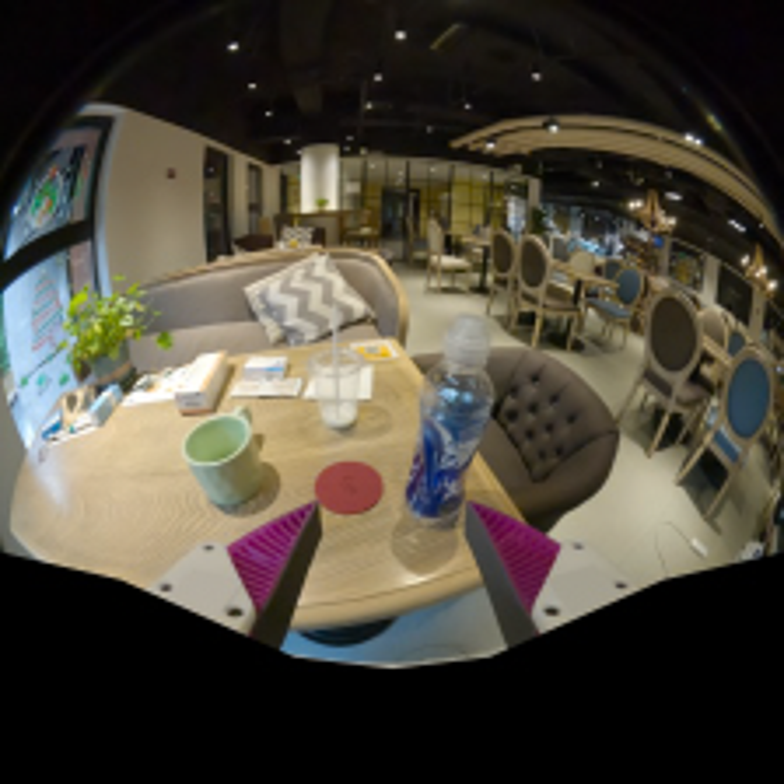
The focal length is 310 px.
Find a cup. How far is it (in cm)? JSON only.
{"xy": [222, 470], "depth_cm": 30.8}
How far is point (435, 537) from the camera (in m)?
0.33
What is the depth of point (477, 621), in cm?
71.8
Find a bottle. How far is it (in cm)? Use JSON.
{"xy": [456, 400], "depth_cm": 25.2}
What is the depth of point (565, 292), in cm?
278.4
